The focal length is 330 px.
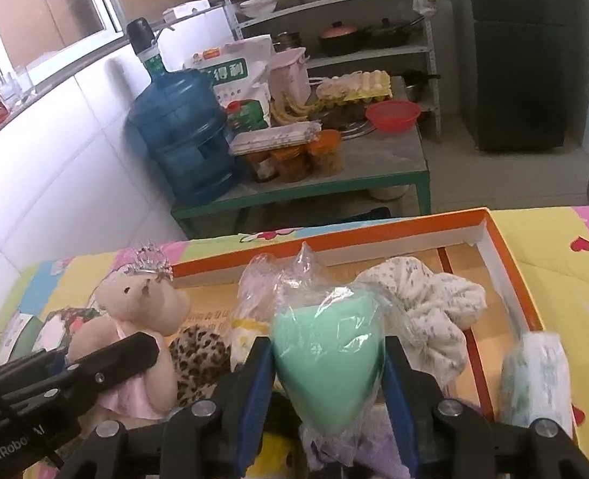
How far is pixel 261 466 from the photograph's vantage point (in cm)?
13.3

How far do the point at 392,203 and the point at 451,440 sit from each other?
149.8 cm

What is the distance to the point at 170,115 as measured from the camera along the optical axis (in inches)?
32.67

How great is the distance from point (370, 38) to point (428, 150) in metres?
0.721

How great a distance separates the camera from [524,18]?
100.3 centimetres

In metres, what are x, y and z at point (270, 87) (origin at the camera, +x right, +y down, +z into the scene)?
(-0.104, -0.596, 1.202)

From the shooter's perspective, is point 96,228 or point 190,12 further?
point 190,12

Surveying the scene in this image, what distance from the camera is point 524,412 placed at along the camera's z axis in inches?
3.62

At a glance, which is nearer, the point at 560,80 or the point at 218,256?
the point at 218,256

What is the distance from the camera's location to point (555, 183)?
4.163ft

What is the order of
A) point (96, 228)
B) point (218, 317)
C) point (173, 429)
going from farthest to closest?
point (96, 228)
point (218, 317)
point (173, 429)

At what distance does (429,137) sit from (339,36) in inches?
31.88

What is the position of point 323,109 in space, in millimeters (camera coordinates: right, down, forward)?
(103, -494, 1186)

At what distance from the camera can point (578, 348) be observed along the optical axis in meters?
0.142

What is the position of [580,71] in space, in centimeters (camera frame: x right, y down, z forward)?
(147.4, -94.1, 108.0)

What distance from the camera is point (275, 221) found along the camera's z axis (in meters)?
1.643

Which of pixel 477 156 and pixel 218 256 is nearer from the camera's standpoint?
pixel 218 256

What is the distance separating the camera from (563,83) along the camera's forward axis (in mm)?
1156

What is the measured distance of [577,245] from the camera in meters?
0.192

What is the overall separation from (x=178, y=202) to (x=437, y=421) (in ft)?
3.603

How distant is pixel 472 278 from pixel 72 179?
850 millimetres

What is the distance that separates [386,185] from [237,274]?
649 millimetres

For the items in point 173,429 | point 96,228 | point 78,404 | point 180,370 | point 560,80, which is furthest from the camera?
point 560,80
